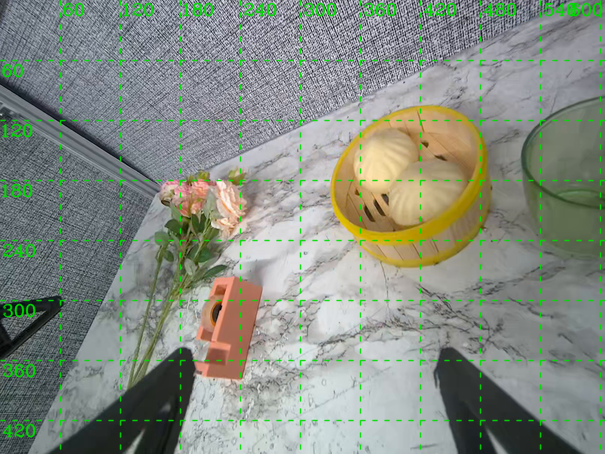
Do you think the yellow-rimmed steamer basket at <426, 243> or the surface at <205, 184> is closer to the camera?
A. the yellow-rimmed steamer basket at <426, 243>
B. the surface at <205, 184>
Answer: A
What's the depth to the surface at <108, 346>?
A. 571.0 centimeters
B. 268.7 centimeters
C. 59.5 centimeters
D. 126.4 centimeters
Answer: C
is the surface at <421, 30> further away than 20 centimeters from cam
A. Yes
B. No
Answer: A
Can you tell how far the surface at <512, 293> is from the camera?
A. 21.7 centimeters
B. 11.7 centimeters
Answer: A
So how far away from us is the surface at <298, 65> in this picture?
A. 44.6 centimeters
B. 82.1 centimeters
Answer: A
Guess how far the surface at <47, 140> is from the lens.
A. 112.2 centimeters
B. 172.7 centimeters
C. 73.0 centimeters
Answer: C
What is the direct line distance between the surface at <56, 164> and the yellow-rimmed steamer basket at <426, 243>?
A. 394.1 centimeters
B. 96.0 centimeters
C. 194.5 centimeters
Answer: B
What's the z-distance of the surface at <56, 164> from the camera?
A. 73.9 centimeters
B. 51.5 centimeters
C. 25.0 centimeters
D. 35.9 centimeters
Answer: A
